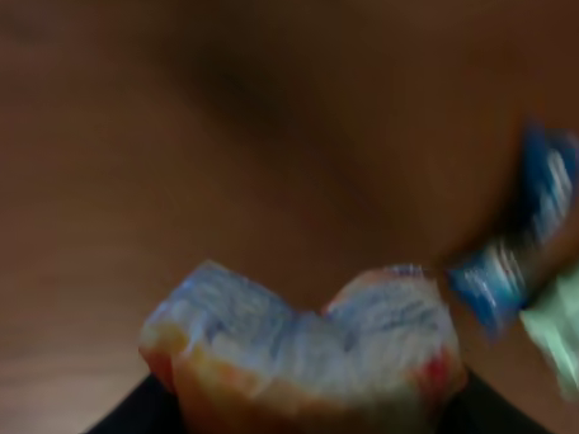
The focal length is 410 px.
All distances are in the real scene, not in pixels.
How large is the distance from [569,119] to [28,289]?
20.63 inches

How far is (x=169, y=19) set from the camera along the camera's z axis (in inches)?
12.24

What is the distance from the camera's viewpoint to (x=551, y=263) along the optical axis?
41.3 centimetres

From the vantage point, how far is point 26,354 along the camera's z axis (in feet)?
0.890

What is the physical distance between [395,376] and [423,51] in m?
0.381

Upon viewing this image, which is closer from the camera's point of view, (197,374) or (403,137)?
(197,374)

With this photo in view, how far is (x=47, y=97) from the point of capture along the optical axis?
283mm

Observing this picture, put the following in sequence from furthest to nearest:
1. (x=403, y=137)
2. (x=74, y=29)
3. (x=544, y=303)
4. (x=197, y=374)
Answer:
(x=544, y=303) > (x=403, y=137) > (x=74, y=29) > (x=197, y=374)

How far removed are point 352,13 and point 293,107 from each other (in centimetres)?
10.6

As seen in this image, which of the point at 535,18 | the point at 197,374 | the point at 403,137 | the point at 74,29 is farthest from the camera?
the point at 535,18

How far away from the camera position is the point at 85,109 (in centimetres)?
29.0

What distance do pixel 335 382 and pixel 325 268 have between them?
0.278 metres

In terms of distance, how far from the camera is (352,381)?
6.3cm

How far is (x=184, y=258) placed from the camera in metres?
0.305

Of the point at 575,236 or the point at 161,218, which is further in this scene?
the point at 575,236

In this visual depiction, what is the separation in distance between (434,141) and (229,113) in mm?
191

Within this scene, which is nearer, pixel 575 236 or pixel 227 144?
pixel 227 144

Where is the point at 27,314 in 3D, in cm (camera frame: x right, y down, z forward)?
(-17.2, 6.4, 27.3)

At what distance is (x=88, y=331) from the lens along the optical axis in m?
0.283

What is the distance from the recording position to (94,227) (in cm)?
28.8

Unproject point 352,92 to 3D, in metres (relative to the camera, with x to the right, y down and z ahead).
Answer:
(0.055, -0.109, 0.355)

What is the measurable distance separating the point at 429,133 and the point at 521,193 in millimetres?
116

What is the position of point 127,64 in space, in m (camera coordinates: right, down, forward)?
(-0.118, -0.112, 0.300)
